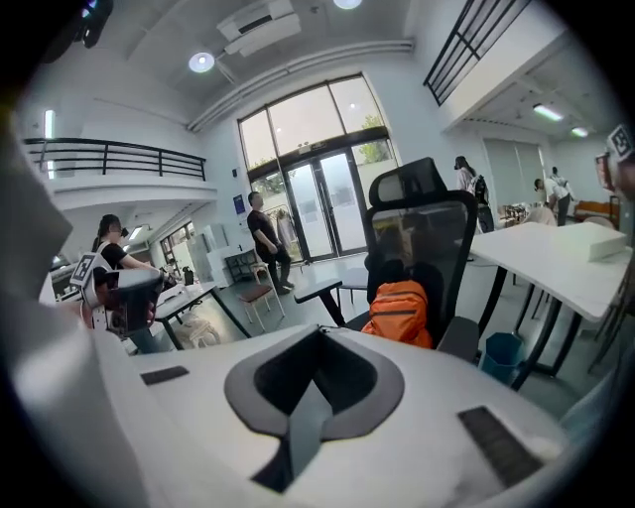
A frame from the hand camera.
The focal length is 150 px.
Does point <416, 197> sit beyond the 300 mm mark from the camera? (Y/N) Y
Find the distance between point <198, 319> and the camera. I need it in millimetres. It's about 1130 mm away.
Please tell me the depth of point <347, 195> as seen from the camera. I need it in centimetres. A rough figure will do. Depth: 317 cm.
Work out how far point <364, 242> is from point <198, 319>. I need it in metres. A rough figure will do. My estimate is 3.25 m.
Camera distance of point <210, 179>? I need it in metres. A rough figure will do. Roughly 3.40 m.
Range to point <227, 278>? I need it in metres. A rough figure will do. Close to 3.49 m.
